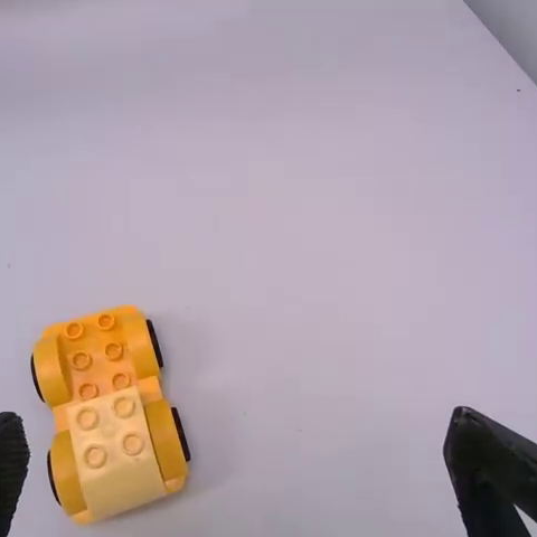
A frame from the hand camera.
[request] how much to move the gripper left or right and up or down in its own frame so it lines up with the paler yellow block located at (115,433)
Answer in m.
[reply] Move 0.050 m to the left and 0.069 m down.
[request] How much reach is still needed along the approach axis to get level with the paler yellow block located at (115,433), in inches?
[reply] 2.6 in ahead.
